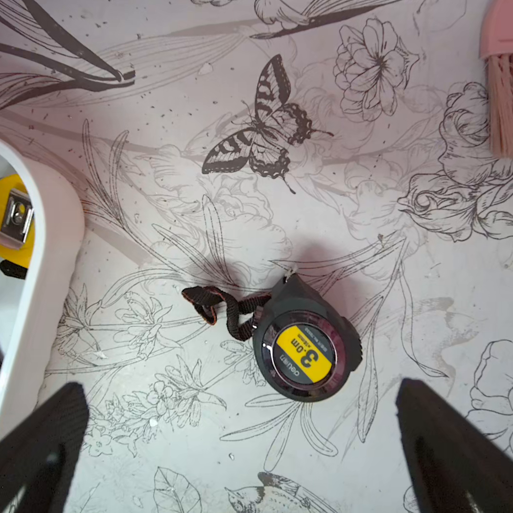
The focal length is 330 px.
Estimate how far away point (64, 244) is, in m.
0.20
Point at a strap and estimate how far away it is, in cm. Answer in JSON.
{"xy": [202, 297], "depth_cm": 20.9}
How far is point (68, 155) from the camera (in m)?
0.24
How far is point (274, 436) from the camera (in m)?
0.23
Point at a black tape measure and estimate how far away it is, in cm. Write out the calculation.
Position in the image: (307, 342)
Endpoints: (253, 348), (313, 289)
Apparent span = √((313 - 253)² + (348 - 289)²) = 84 px
Actual span ≈ 4.9 cm
Depth = focal length × actual span / apparent span = 330 × 4.9 / 84 = 19.3 cm
